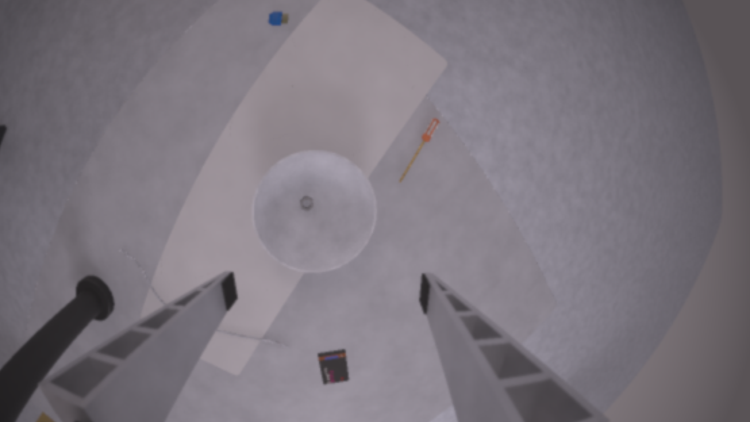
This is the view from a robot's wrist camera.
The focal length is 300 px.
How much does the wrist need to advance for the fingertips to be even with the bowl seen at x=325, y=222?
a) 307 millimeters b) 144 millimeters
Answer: a
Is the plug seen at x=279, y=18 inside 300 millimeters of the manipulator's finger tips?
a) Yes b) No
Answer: b
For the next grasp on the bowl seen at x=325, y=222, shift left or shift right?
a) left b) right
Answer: a
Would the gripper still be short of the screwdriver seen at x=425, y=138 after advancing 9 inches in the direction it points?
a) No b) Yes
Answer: b
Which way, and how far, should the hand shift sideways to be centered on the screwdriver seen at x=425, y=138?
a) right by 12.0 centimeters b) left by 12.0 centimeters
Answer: a
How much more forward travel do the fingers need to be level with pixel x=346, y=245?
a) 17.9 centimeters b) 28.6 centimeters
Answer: b
